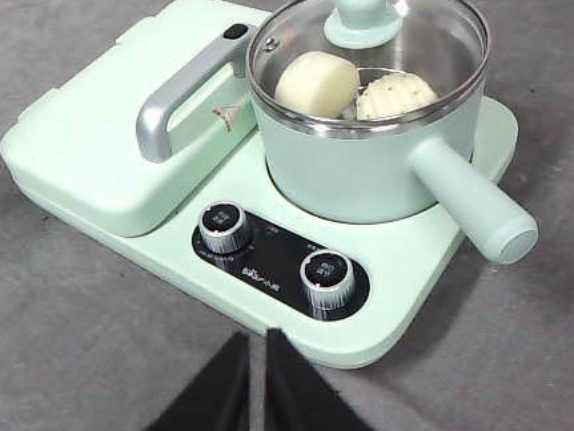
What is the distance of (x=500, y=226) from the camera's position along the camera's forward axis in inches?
12.60

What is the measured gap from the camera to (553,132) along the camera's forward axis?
52.4cm

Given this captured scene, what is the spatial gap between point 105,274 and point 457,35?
31.9 cm

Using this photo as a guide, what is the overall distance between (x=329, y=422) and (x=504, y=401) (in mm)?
334

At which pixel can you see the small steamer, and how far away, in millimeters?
(370, 144), 359 millimeters

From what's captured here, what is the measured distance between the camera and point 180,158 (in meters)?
0.44

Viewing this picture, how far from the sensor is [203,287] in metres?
0.40

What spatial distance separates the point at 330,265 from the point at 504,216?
105mm

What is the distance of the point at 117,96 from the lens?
489 millimetres

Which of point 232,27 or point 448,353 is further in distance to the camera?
point 232,27

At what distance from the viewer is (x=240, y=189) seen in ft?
1.49

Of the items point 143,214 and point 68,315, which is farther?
point 68,315

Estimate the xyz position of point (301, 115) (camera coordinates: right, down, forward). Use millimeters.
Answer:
(9, -61, 363)

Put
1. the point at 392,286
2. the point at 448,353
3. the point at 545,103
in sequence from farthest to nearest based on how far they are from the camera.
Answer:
1. the point at 545,103
2. the point at 448,353
3. the point at 392,286

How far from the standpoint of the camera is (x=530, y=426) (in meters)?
0.37

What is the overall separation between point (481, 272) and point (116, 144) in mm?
286

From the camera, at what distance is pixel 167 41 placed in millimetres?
532

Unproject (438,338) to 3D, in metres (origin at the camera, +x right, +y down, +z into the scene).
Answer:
(0.102, 0.083, 0.414)
